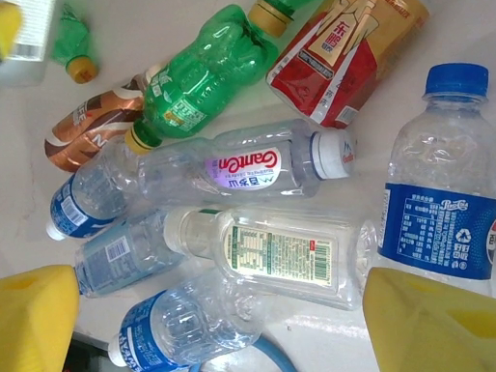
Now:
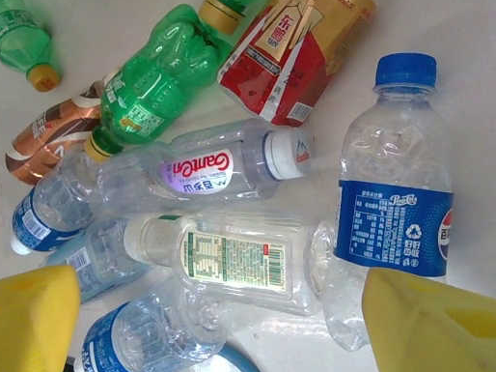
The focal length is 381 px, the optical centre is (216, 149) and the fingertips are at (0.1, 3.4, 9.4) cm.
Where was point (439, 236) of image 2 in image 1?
[487, 241]
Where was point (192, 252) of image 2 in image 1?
[236, 245]
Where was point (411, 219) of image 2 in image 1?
[461, 224]
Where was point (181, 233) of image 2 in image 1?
[225, 227]
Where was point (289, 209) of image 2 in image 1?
[330, 207]
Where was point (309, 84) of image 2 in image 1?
[359, 89]
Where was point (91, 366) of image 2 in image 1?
[129, 350]
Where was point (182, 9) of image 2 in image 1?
[232, 9]
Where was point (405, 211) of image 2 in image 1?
[455, 216]
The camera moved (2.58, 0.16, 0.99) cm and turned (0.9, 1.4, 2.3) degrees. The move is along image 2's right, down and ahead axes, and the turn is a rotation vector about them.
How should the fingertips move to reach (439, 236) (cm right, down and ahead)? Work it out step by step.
Same point in image 1: (487, 241)
Lens distortion: small
Without the rotation = (487, 241) rotated by (-0.9, -1.4, -2.3) degrees = (478, 235)
Shift in x = 478 - 439 = 39 px
Pixels from centre = 478 - 216 = 262 px
Depth = (focal length * move right - pixels from centre * move ahead) / shift = (381 * 2.58 - 262 * 0.99) / 39 = (982.98 - 259.38) / 39 = 723.6 / 39 = 18.6 cm
Right of the camera = (x - centre x) * depth / focal length = (439 - 216) * 18.6 / 381 = 10.9 cm
Down from the camera = (y - centre y) * depth / focal length = (236 - 149) * 18.6 / 381 = 4.2 cm
Offset = (right, down, depth) - fingertips = (10.9, 4.2, 18.6) - (0.1, 3.4, 9.4) = (10.8, 0.8, 9.2) cm
Between the fingers? no
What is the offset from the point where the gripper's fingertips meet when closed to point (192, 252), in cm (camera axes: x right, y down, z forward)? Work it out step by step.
Same point in image 1: (236, 245)
Lens distortion: small
Without the rotation = (236, 245) rotated by (-0.9, -1.4, -2.3) degrees = (231, 251)
Shift in x = 231 - 192 = 39 px
Pixels from centre = 231 - 216 = 15 px
Depth = (focal length * move right - pixels from centre * move ahead) / shift = (381 * 2.58 - 15 * 0.99) / 39 = (982.98 - 14.85) / 39 = 968.13 / 39 = 24.8 cm
Right of the camera = (x - centre x) * depth / focal length = (192 - 216) * 24.8 / 381 = -1.6 cm
Down from the camera = (y - centre y) * depth / focal length = (252 - 149) * 24.8 / 381 = 6.7 cm
Offset = (right, down, depth) - fingertips = (-1.6, 6.7, 24.8) - (0.1, 3.4, 9.4) = (-1.7, 3.3, 15.4) cm
Between the fingers? no
